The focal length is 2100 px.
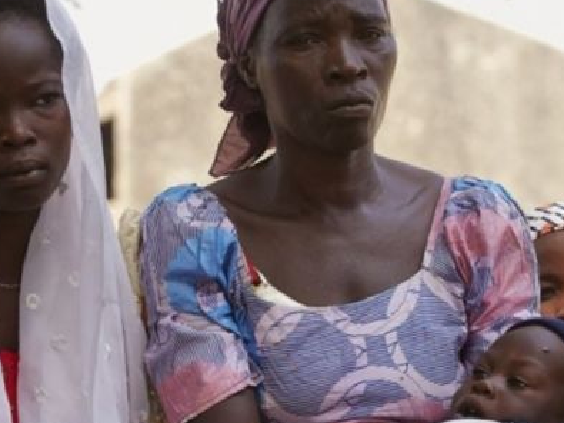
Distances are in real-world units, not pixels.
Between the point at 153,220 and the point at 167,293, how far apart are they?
0.74 ft

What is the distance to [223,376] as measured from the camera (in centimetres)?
489

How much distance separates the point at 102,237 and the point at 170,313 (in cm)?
27

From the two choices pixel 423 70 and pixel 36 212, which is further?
pixel 423 70

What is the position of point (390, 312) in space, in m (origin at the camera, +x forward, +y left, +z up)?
(5.06, -0.26, -0.24)

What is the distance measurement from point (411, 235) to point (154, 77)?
10598mm

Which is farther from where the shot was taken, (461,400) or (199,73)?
(199,73)

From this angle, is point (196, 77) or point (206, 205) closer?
point (206, 205)

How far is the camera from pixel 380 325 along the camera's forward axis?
503 cm

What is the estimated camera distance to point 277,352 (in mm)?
5018

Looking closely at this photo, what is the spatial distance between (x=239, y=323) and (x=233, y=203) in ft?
1.17

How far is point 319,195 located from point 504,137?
11828 mm

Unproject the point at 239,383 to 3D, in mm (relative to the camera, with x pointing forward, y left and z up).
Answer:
(4899, 100, -402)

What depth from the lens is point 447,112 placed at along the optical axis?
16.7 m

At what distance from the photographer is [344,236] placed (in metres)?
5.19

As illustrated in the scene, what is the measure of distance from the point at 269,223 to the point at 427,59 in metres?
11.5

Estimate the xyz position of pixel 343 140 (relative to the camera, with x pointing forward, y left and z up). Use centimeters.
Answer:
(508, -15, 17)

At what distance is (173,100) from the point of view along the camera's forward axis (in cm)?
1572

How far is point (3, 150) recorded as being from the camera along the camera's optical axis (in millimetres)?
4850

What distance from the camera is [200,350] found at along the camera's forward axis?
4909mm

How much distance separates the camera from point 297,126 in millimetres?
5124
